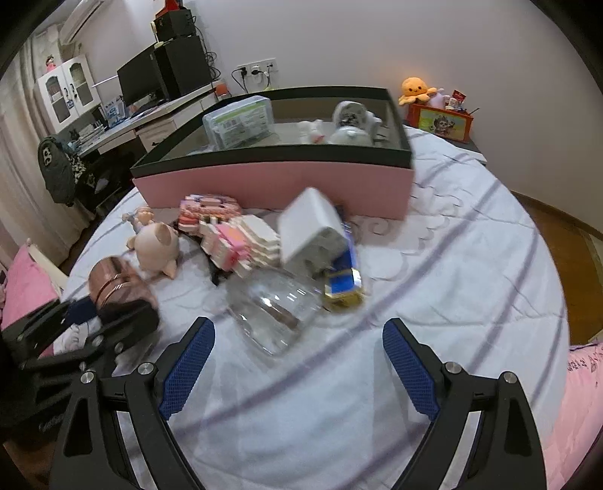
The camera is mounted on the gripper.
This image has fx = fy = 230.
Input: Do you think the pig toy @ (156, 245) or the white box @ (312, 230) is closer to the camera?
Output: white box
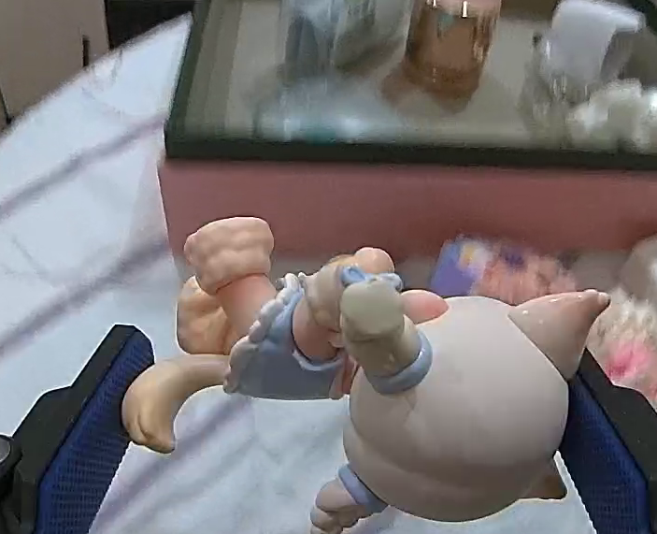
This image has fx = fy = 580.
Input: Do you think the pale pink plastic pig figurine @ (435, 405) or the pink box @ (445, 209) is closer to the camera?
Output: pale pink plastic pig figurine
